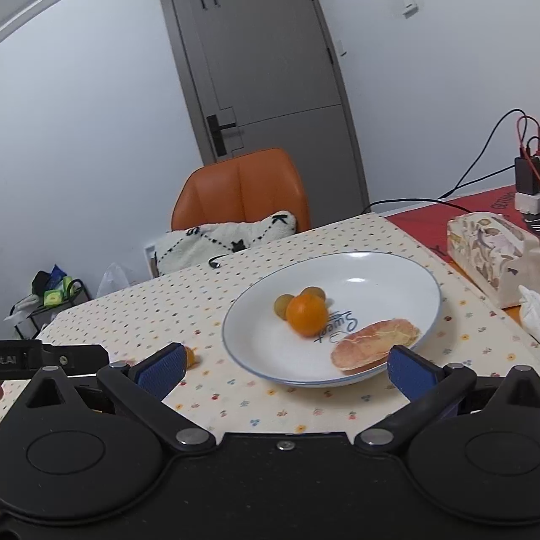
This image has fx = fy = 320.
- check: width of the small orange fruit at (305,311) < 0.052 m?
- Yes
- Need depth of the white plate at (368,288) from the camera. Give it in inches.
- Approximately 13.5 in.
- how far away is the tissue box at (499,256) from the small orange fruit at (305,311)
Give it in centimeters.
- Looks like 19.8 cm.
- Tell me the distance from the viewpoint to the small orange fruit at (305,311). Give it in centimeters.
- 29.6 cm, roughly.
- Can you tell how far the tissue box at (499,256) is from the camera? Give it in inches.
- I'd estimate 9.9 in.
